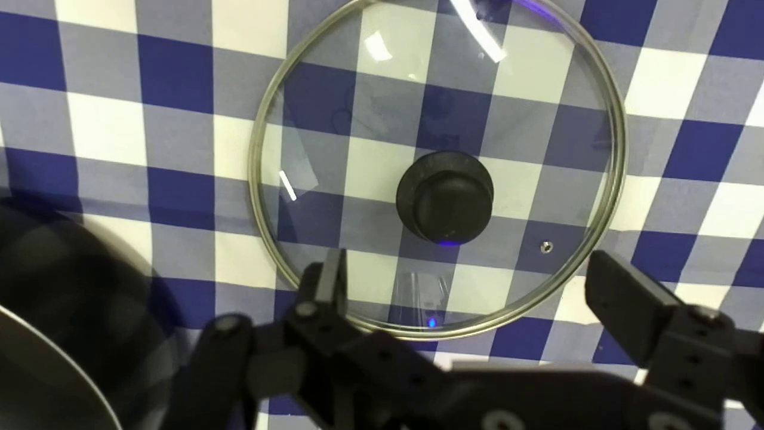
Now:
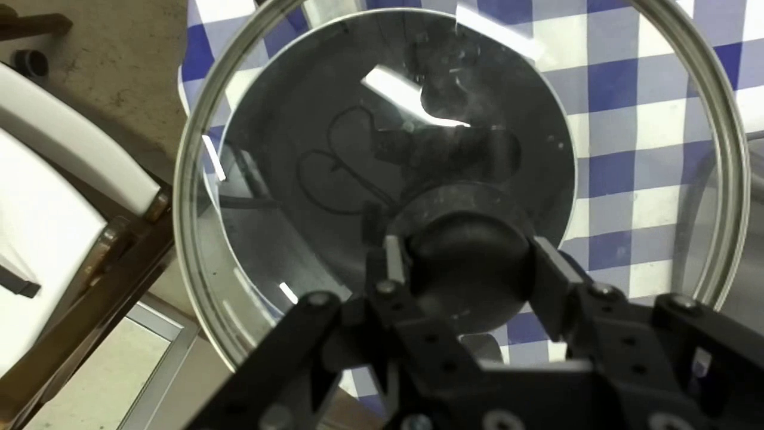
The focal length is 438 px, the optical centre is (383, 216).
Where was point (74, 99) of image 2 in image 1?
out of view
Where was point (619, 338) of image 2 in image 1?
on the gripper
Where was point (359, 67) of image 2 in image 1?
out of view
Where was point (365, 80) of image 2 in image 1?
out of view
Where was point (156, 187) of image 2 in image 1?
out of view
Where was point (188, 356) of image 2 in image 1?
out of view
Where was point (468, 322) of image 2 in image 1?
moved
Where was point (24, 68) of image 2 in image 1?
out of view
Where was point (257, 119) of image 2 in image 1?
out of view
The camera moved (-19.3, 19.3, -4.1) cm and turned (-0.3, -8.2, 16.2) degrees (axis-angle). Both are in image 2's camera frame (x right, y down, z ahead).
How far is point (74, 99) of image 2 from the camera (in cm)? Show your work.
Same point in image 1: out of view, so can't triangulate
Depth by eye ≈ 106.1 cm
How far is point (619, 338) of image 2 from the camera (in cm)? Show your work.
Same point in image 1: it moves with the camera, so can't triangulate
Depth by eye ≈ 9.8 cm
